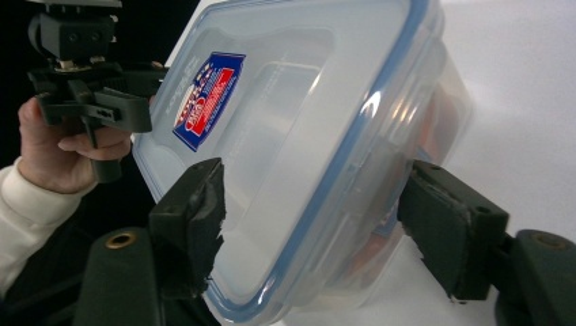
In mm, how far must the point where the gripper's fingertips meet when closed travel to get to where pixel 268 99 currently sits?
36

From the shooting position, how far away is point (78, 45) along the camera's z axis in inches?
9.64

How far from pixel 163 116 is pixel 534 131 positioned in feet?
0.639

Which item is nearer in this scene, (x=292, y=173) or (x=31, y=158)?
(x=292, y=173)

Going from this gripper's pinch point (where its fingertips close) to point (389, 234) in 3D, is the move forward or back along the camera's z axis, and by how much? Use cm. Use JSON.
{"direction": "forward", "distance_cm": 2.4}

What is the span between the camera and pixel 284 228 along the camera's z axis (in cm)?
9.1

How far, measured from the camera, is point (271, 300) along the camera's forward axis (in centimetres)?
8.6

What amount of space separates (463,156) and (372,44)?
72mm

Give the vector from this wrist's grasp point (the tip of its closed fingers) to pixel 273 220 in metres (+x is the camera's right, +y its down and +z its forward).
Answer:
(-0.013, 0.012, -0.017)

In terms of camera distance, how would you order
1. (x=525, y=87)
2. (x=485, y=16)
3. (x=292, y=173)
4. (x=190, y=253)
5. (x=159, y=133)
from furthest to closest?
(x=159, y=133) → (x=485, y=16) → (x=525, y=87) → (x=292, y=173) → (x=190, y=253)

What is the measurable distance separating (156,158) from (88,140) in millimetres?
114

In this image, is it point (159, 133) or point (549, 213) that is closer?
point (549, 213)

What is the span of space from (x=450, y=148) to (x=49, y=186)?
1.124ft

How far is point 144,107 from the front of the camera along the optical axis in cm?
19.1

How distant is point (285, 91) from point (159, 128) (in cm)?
11.4

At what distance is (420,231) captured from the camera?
0.083m

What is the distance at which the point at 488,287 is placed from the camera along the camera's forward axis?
6.8 centimetres

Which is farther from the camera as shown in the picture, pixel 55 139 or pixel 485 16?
pixel 55 139

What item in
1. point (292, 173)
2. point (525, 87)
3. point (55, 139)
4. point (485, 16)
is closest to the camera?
point (292, 173)

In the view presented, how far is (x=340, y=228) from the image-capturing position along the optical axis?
89 mm

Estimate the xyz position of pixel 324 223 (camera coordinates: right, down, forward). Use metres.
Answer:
(0.011, 0.018, 0.086)

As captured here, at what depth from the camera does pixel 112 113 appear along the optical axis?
0.645 ft

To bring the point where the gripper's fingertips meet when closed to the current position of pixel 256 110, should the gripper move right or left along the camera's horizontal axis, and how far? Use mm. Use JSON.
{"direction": "left", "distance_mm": 22}

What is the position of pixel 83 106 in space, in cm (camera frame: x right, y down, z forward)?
(-14.4, -4.0, 20.7)

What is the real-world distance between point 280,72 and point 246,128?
26mm

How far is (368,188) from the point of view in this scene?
0.295ft

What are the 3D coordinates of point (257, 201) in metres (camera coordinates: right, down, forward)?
(-0.010, 0.014, 0.102)
